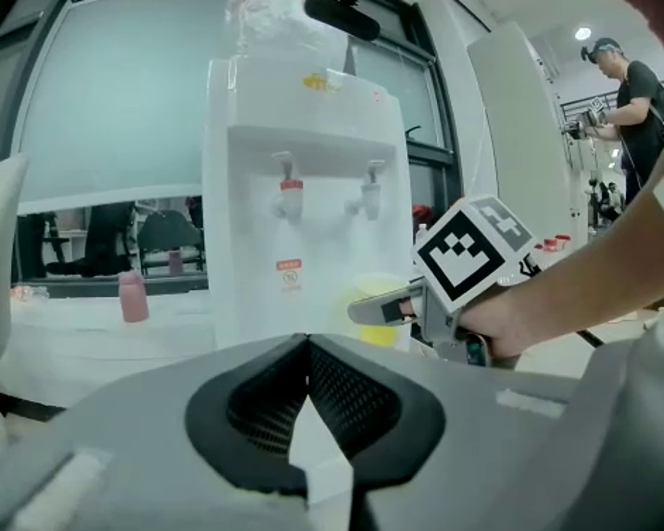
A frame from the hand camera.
### Compute the depth of pixel 189,113 in camera coordinates. Give it in centimetres. No need to be exact. Write numbers in words.
sixty-one centimetres

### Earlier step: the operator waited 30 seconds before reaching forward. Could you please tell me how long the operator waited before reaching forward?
30 seconds

### How far off is the cup located at 378,334 from whoever took this picture? Give it in centimetres. No need to be exact. Write numbers in words.
thirty-one centimetres

### Can you see whether pixel 343,35 or pixel 277,52 is farther from the camera?
pixel 343,35

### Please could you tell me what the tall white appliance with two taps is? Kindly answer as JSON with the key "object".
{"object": "water dispenser"}

### Give the depth of the dispenser located at 308,257 relative to the camera. Give it in centimetres. No need to be exact. Write numbers in words.
twenty-eight centimetres

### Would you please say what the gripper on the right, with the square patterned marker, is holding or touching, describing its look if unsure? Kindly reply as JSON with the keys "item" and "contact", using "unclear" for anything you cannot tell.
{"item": "a pale yellow, rounded, translucent object at its fingers", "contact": "unclear"}

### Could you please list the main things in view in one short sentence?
A water dispenser, a pink bottle or cup, a yellow translucent object, grippers, a person's arm, a person in a black cap, and windows are in view.

